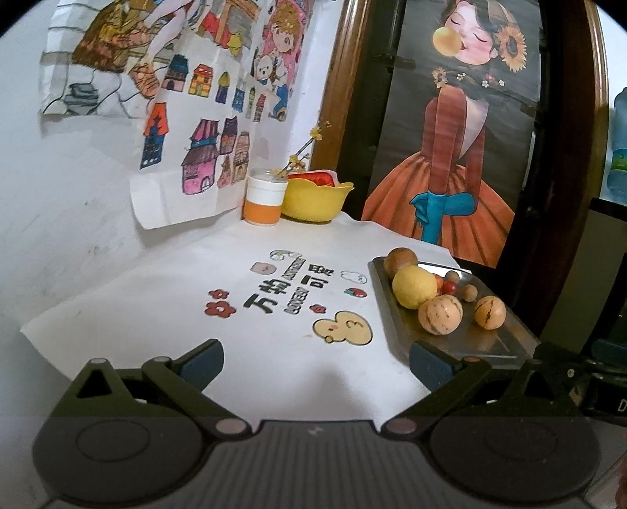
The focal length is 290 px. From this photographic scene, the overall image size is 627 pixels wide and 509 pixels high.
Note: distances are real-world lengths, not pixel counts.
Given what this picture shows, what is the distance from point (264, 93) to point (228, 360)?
1.729 feet

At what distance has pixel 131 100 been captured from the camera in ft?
0.719

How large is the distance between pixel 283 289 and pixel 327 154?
1.846ft

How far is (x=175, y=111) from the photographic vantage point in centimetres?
29.0

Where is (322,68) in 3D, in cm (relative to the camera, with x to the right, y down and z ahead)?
(1.6, -58.4, 68.5)

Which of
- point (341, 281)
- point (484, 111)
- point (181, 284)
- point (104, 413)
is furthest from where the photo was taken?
point (484, 111)

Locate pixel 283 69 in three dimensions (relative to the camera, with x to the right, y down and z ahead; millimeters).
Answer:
(-77, -467, 548)

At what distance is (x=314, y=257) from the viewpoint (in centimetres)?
47.0

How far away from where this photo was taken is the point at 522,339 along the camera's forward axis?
1.008ft

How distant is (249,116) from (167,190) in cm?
25.7

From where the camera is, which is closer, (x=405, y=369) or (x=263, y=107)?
(x=405, y=369)

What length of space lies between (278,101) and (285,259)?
0.409 m

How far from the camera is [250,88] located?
0.448m

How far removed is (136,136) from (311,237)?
15.31 inches

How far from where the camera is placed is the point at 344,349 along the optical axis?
0.257 m

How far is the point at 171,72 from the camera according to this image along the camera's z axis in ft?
0.824

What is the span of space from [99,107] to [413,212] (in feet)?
3.260

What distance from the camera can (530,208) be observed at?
908 millimetres

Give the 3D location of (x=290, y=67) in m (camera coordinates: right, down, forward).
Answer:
(-0.063, -0.500, 0.581)

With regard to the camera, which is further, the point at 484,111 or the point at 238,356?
the point at 484,111

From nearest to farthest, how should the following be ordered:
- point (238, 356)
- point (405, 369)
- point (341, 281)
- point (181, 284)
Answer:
point (238, 356), point (405, 369), point (181, 284), point (341, 281)

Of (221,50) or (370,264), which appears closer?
(221,50)

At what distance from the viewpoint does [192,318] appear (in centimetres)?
24.9
